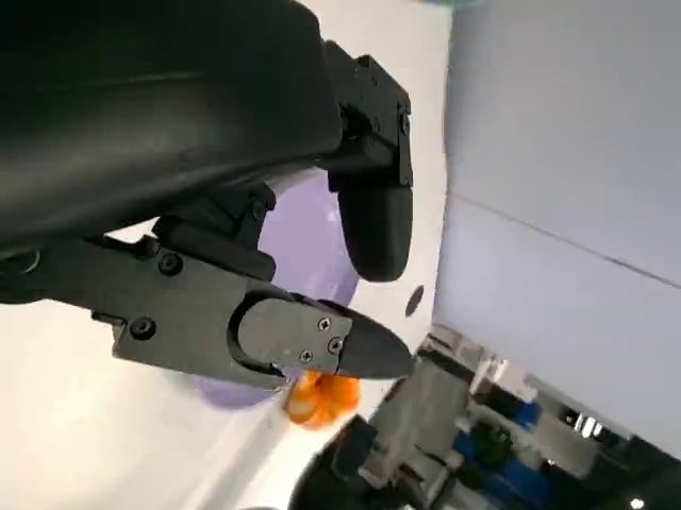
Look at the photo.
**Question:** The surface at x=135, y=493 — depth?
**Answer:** roughly 31.7 cm

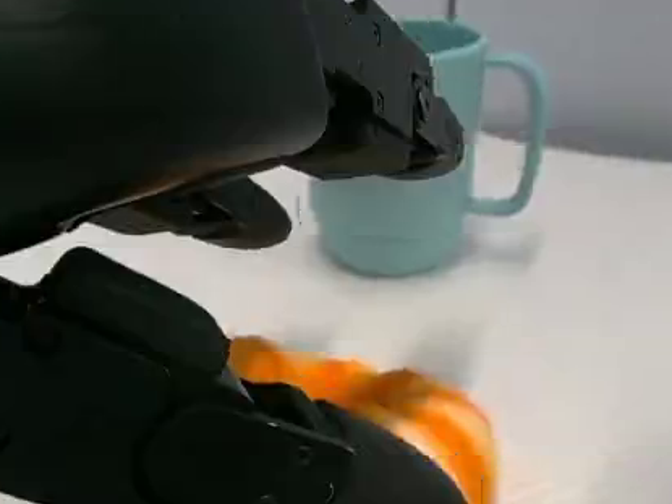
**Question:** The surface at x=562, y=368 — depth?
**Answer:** roughly 22.9 cm

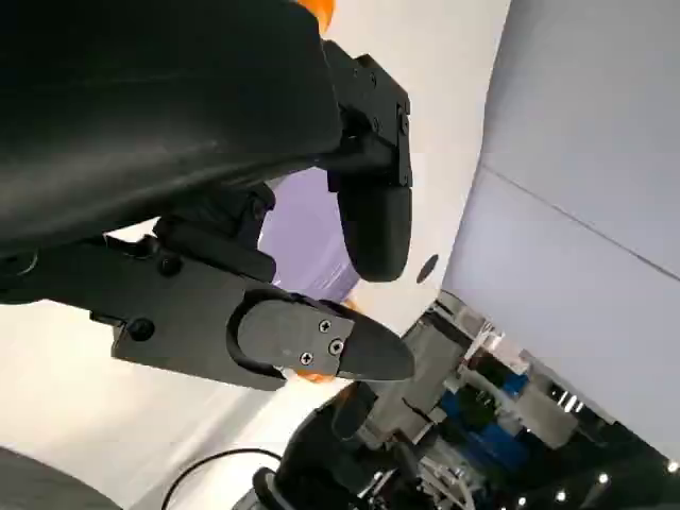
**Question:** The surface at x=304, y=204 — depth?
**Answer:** roughly 32.2 cm

